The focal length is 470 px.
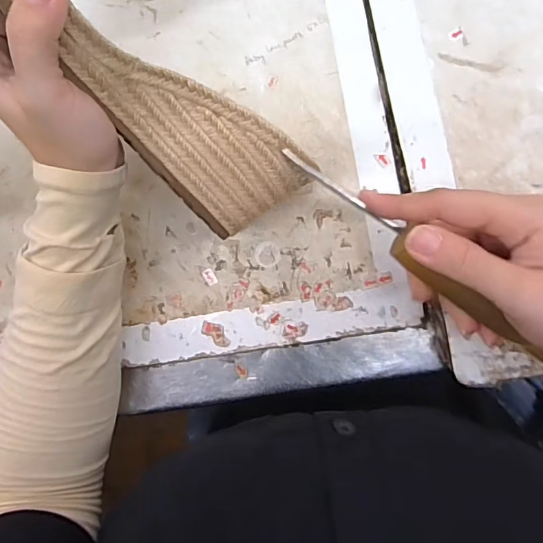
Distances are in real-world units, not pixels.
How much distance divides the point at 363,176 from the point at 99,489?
262 millimetres

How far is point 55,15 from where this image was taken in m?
0.166

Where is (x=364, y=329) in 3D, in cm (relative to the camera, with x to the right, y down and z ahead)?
(5.7, 3.3, 32.4)

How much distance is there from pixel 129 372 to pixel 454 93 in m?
0.286

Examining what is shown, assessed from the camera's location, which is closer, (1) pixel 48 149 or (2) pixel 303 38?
(1) pixel 48 149

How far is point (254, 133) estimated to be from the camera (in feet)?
0.821

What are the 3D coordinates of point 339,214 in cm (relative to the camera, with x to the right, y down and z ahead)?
(4.3, -4.1, 31.7)

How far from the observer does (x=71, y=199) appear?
22.3cm

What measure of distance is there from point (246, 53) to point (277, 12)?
36 mm

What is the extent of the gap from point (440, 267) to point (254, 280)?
121 mm

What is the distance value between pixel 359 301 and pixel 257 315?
6.7 centimetres

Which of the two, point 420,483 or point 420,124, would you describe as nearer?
point 420,483

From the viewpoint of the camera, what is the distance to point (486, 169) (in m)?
0.311

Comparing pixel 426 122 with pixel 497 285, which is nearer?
pixel 497 285

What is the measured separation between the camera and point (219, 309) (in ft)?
1.047

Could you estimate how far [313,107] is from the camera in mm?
308

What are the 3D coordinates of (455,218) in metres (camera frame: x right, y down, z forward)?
(0.089, -0.029, 0.243)

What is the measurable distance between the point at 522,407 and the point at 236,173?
0.335 meters

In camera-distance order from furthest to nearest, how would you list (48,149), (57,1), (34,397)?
(34,397) > (48,149) > (57,1)

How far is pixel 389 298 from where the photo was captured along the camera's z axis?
12.67 inches

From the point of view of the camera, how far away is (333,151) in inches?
12.28

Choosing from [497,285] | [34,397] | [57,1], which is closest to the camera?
[57,1]

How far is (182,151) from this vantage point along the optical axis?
0.245m
